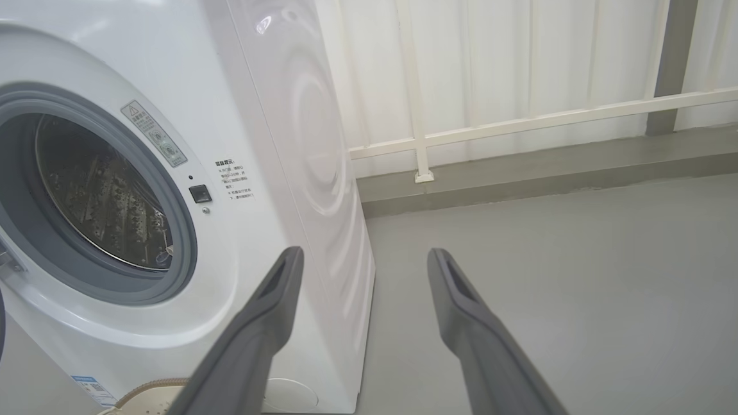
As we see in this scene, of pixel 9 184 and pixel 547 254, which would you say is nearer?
pixel 9 184

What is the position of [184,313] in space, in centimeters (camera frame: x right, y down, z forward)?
(-29.3, 16.9, 47.6)

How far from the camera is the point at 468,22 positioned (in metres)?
1.07

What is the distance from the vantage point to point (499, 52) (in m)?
1.11

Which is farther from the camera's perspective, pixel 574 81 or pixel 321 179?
pixel 574 81

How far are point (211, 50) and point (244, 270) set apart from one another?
0.822ft

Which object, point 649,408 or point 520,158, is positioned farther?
point 520,158

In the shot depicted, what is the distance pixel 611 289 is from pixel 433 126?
31.02 inches

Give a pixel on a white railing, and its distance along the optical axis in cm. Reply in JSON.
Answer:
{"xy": [522, 122], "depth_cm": 118.1}

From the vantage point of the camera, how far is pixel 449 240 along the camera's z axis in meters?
1.00

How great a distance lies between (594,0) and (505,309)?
3.309 feet

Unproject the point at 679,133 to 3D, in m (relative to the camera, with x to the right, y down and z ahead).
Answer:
(1.160, -0.275, 1.194)

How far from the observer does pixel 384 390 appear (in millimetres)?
581

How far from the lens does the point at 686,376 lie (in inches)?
19.36

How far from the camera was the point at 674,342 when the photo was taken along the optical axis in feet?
1.81

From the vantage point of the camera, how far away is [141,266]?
0.55m

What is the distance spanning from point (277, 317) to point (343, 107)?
47.43 inches

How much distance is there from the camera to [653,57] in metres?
1.06
